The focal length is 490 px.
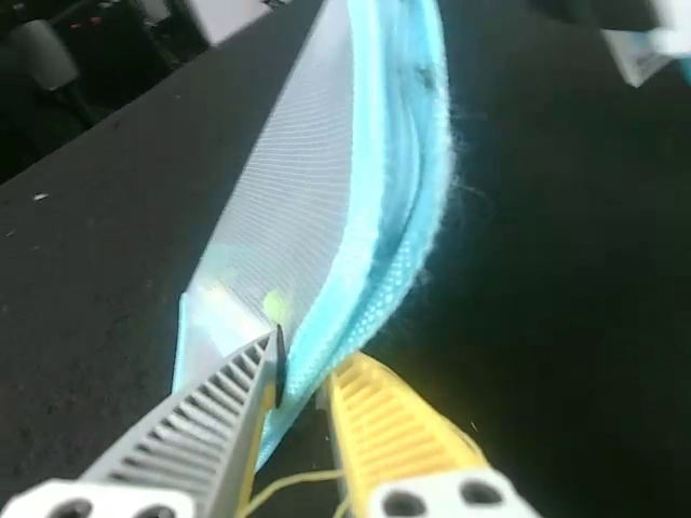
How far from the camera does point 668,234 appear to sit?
0.800ft

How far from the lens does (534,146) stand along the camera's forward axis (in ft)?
0.943

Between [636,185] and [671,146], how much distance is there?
3.3 centimetres

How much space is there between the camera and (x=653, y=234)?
9.67 inches

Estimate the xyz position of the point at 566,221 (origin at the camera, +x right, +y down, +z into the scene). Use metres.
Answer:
(0.121, -0.016, 0.257)

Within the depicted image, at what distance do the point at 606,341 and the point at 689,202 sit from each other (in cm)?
9.3

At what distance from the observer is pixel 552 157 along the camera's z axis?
281mm

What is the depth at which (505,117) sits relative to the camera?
0.306 meters

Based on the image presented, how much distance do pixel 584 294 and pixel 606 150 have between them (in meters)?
0.092

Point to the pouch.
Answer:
(324, 193)

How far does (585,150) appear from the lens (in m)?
0.278

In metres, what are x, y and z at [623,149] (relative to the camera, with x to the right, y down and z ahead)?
(0.160, -0.057, 0.273)

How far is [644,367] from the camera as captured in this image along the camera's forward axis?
21.0 centimetres

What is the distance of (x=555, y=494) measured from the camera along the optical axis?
0.194 meters
